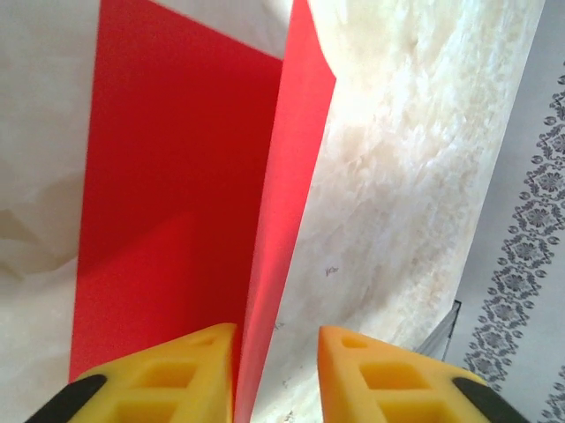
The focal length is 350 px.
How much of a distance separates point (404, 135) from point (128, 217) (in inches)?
8.09

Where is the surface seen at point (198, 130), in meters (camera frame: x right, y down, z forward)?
(-0.027, -0.029, 0.121)

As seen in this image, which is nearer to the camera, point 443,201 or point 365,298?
point 365,298

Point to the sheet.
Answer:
(282, 220)

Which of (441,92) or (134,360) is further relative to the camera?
(441,92)

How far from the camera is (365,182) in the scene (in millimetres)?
225

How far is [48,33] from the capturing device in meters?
0.083

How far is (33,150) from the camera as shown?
87 mm

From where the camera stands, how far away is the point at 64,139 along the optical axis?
0.092m

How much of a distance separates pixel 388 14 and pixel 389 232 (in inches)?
6.24

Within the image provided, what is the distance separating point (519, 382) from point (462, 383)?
0.713 metres

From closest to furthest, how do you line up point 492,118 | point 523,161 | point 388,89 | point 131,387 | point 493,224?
point 131,387 → point 388,89 → point 492,118 → point 523,161 → point 493,224

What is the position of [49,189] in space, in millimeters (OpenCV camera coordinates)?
(-61, -7, 92)

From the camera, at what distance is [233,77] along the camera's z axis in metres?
0.126

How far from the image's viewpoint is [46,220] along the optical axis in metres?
0.094

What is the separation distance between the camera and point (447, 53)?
0.869ft

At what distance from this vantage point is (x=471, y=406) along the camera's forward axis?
0.182 ft

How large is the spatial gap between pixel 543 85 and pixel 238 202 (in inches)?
22.80
